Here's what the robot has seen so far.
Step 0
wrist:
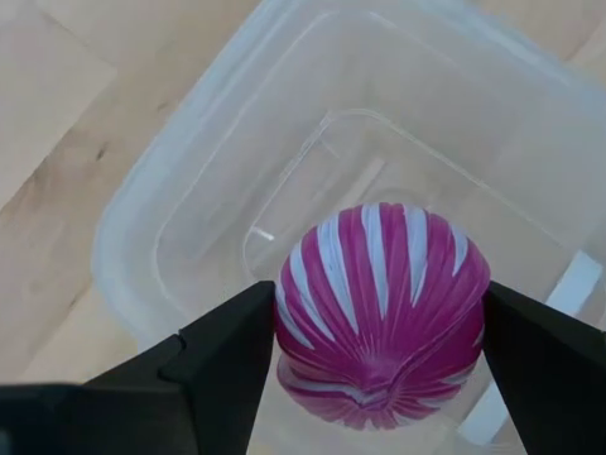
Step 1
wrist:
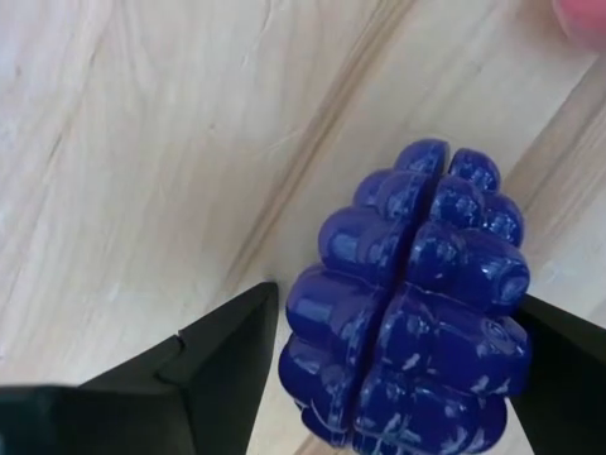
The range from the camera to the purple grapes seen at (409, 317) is 2.7 in.
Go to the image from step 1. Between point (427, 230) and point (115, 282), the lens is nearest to point (427, 230).
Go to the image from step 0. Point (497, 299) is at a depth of 3.5 in.
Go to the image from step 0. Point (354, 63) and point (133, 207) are 4.1 in apart.
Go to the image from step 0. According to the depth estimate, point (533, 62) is 6.1 in from the camera.
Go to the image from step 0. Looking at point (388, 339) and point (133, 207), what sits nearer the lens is point (388, 339).
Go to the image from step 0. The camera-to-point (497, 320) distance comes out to 3.5 in.
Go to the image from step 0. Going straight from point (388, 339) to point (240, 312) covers 1.2 in.
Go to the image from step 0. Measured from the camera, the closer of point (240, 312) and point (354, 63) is point (240, 312).
